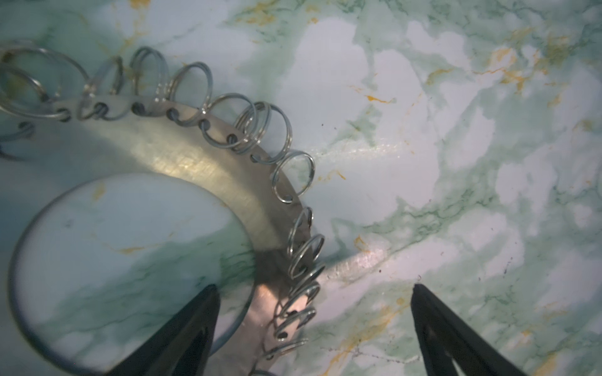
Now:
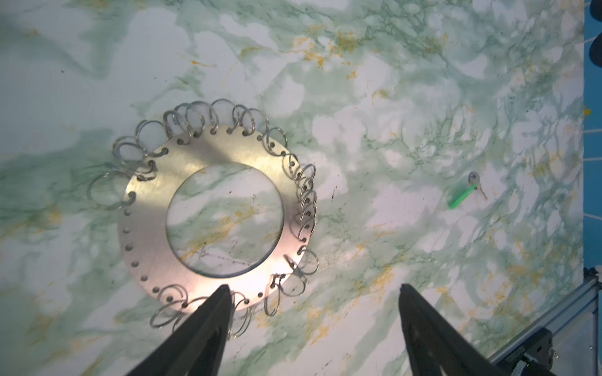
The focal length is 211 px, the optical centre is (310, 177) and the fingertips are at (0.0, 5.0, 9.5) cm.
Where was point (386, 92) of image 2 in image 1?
[590, 123]
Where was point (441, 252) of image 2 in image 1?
out of view
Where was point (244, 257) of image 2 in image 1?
[399, 353]
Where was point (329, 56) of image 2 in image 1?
[531, 75]
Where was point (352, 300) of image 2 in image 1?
out of view
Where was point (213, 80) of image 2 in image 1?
[390, 122]
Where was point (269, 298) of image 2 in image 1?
out of view
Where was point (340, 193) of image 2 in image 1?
[514, 266]
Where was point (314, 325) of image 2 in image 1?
out of view
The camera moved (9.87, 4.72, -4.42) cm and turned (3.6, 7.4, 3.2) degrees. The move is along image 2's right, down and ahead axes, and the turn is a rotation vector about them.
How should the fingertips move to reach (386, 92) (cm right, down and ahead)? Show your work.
In image 1: (590, 123)
Lens distortion: small
With the camera's turn undone = (590, 123) rotated by (-3.6, -7.4, -3.2) degrees = (520, 131)
Shift in x = 520 - 386 = 134 px
Pixels from centre = 520 - 310 = 210 px
Depth = (focal length × move right - pixels from centre × move ahead) / shift = (211 × 9.87 - 210 × (-4.42)) / 134 = (2082.57 - (-928.2)) / 134 = 3010.77 / 134 = 22.5 cm
Right of the camera ≈ 8.1 cm
Down from the camera ≈ -8.4 cm
Offset = (right, down, depth) - fingertips = (8.1, -8.4, 22.5) - (0.0, 5.0, 9.5) = (8.1, -13.4, 13.0) cm
If I closed now, would that point be between the fingertips? no
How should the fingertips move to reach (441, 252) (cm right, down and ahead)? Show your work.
In image 1: out of view, so can't triangulate
Depth ≈ 27.2 cm
Right of the camera ≈ 16.9 cm
Down from the camera ≈ 9.1 cm
Offset = (right, down, depth) - fingertips = (16.9, 9.1, 27.2) - (0.0, 5.0, 9.5) = (16.9, 4.1, 17.7) cm
If I closed now, would that point be between the fingertips? no
